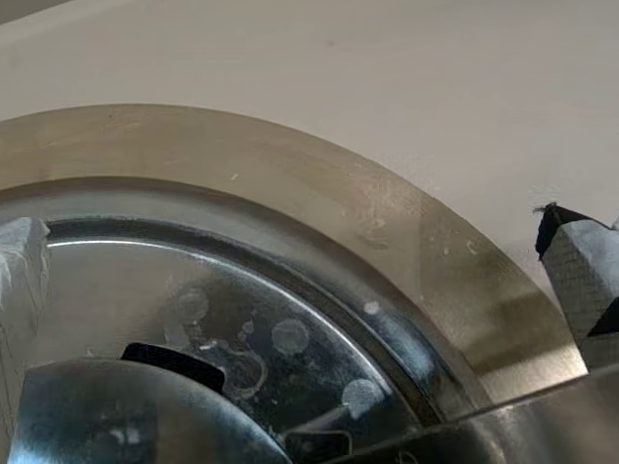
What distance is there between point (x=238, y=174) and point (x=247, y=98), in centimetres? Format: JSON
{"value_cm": 2.9}
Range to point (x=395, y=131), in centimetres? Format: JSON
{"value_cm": 19.2}
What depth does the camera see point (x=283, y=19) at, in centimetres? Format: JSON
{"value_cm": 20.8}
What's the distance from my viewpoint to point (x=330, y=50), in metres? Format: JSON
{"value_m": 0.204}
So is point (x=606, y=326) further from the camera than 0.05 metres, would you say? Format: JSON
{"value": true}
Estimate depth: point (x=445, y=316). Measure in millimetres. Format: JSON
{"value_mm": 167}
